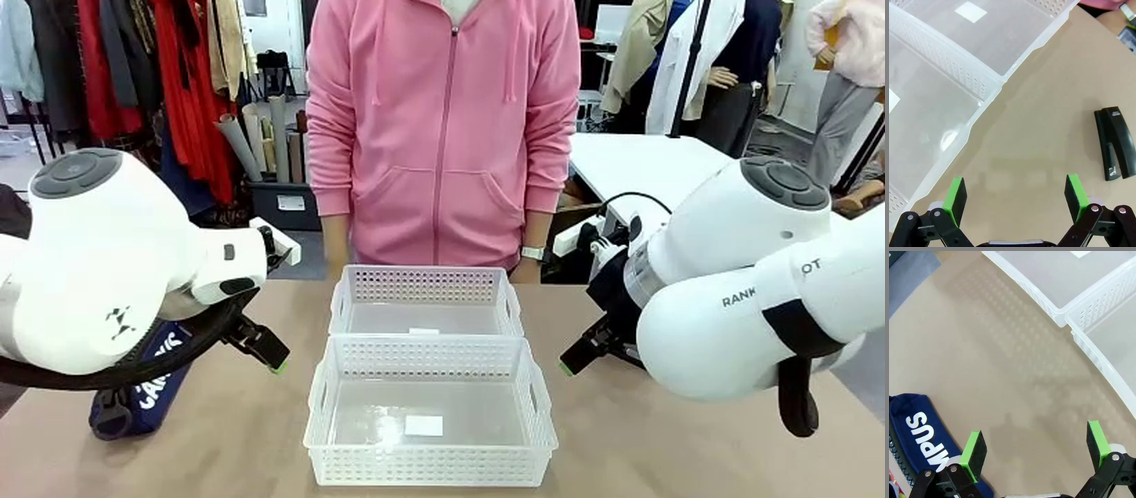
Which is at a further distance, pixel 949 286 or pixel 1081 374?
pixel 949 286

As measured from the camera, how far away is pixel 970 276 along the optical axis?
0.985ft

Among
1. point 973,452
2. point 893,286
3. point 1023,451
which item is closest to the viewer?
point 973,452

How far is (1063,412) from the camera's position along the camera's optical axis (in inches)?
9.25

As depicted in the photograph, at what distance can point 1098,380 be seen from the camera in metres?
0.227

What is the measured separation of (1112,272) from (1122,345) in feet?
0.327

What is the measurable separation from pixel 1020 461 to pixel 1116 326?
0.755ft

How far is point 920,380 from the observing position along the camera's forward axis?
0.988 feet

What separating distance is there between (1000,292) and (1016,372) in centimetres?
13.3

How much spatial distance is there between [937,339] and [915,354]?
0.186ft

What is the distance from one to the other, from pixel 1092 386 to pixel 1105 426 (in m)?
0.056

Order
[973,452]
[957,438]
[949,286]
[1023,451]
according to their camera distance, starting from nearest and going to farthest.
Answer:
[973,452]
[1023,451]
[957,438]
[949,286]

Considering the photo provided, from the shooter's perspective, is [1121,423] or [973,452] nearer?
[973,452]

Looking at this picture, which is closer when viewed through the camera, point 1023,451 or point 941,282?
point 1023,451

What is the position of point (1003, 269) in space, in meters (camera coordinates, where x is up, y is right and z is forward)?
(0.126, -0.012, 0.200)

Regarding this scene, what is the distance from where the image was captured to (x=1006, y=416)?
0.254 metres

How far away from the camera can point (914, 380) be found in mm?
305

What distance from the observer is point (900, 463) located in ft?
0.597

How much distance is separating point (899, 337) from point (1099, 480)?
0.396 m

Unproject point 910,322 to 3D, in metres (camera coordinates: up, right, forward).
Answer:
(0.103, -0.203, 0.325)

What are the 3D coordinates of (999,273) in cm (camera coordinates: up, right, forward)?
(17.1, -2.4, 28.5)

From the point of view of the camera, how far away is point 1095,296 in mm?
174

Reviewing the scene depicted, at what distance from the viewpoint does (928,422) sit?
0.265 meters
